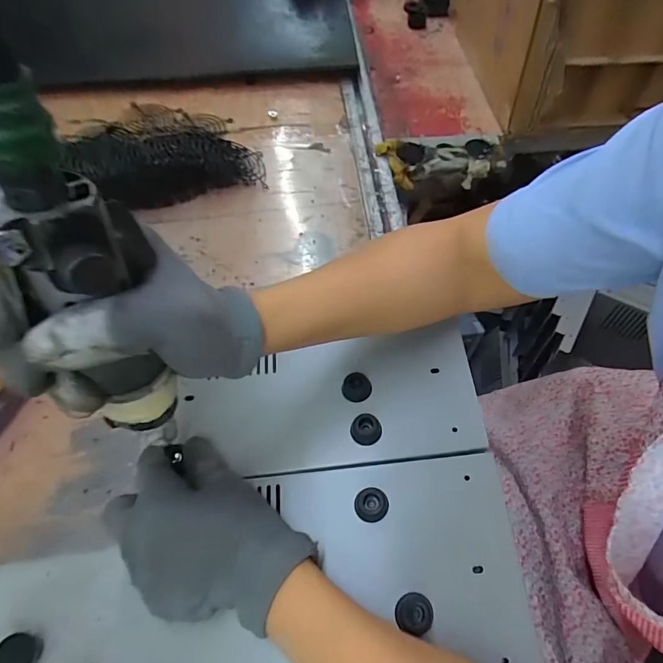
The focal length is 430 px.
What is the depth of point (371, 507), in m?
0.316
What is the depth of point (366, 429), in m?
0.339
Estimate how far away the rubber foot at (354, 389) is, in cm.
36.3
